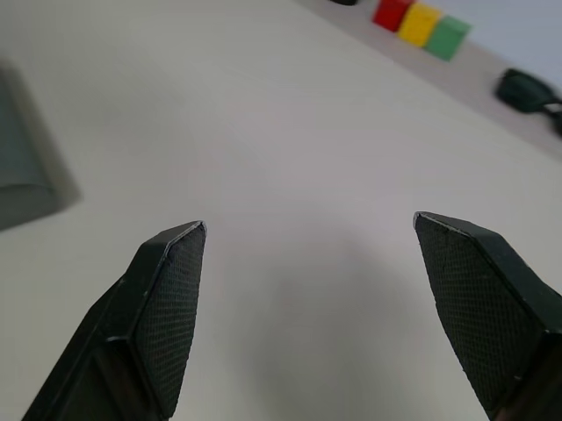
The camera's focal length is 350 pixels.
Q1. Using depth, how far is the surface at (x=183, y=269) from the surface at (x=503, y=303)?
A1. About 6.7 cm.

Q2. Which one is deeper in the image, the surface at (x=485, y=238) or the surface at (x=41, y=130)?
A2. The surface at (x=41, y=130) sits farther back.

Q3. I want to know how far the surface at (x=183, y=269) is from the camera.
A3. It's about 8.2 cm away.

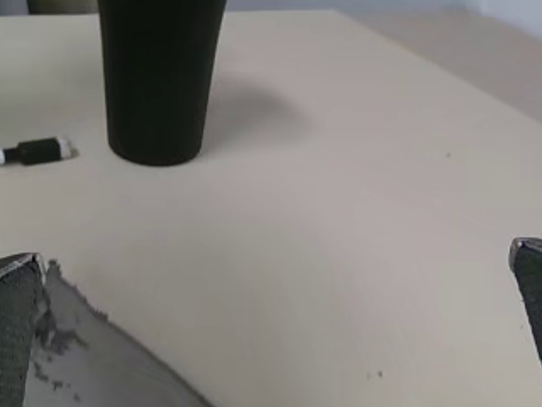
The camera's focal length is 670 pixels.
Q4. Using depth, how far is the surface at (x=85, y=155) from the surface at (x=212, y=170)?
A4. About 7.9 cm.

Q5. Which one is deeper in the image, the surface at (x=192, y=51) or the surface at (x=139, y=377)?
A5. The surface at (x=192, y=51) sits farther back.

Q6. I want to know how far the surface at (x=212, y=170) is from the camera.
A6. It's about 40.4 cm away.

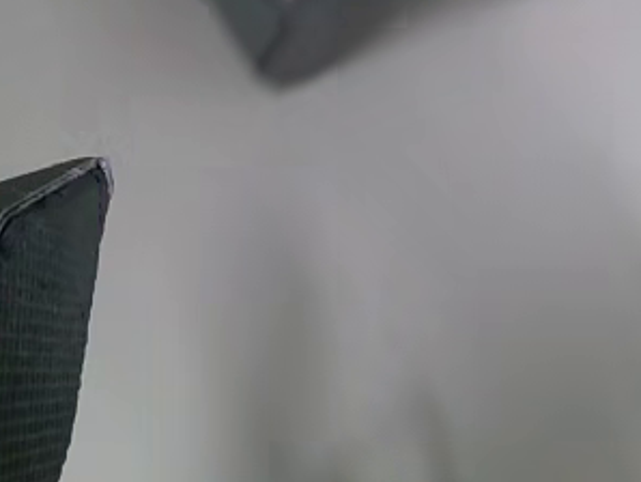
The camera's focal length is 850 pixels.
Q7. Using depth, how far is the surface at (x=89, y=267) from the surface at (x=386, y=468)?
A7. About 9.1 cm.

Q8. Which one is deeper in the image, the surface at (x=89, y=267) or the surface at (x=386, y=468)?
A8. The surface at (x=386, y=468) sits farther back.

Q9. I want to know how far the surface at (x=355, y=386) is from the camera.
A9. It's about 17.3 cm away.

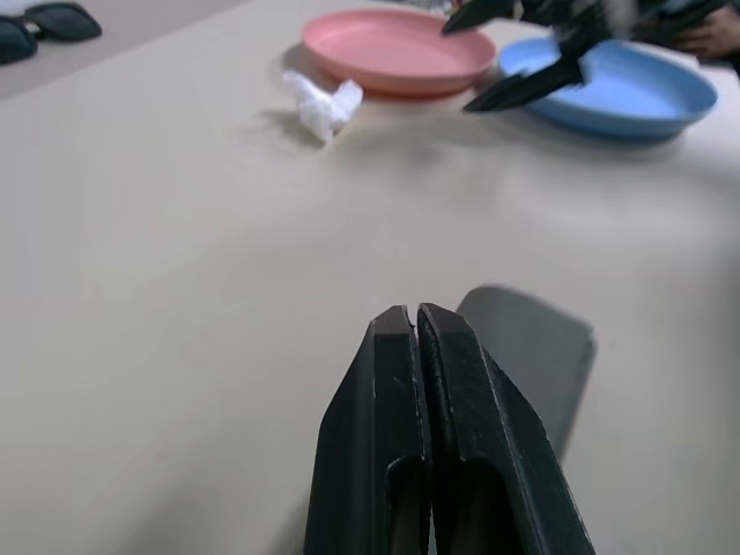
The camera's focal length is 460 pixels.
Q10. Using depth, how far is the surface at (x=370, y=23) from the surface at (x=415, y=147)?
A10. About 25.0 cm.

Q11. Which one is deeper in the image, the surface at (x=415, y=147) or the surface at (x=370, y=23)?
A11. The surface at (x=370, y=23) sits farther back.

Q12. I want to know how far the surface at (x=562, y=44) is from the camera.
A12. It's about 28.7 cm away.

